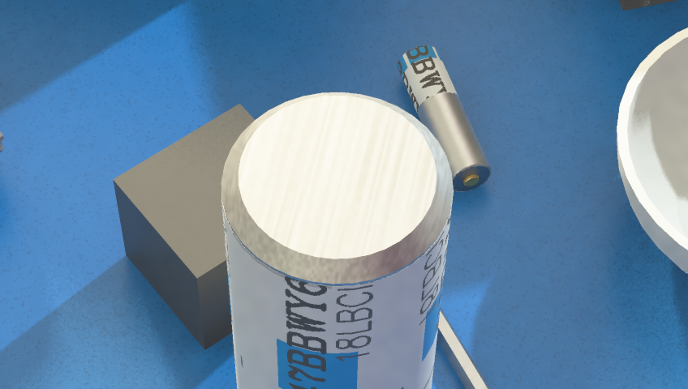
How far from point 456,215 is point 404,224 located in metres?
0.163

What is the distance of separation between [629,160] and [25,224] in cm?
18.7

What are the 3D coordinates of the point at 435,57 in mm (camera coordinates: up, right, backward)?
(45, 30, -574)

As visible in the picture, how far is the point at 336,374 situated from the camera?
1.393 ft

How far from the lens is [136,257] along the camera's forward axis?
1.761ft

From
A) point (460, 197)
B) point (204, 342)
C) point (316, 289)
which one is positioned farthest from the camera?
point (460, 197)

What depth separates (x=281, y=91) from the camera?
1.910ft

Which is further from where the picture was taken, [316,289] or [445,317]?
[445,317]

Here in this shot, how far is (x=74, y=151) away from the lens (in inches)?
22.36

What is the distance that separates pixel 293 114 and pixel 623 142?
0.480ft

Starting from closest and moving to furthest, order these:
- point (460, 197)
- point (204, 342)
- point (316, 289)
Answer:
point (316, 289), point (204, 342), point (460, 197)

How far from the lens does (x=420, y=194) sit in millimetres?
399

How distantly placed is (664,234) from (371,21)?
0.467 feet

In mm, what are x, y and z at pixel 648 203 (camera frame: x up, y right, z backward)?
(-2, 88, -510)

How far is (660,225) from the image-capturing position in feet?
1.661

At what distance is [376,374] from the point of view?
1.408 ft

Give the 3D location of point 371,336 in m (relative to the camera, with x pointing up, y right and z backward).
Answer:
(-0.033, 0.007, -0.412)

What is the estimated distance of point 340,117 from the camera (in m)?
0.410

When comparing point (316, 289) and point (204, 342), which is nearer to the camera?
point (316, 289)

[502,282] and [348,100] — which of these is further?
[502,282]

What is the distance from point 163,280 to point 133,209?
0.027m

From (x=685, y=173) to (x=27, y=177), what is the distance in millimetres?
208

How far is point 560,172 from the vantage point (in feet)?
1.856
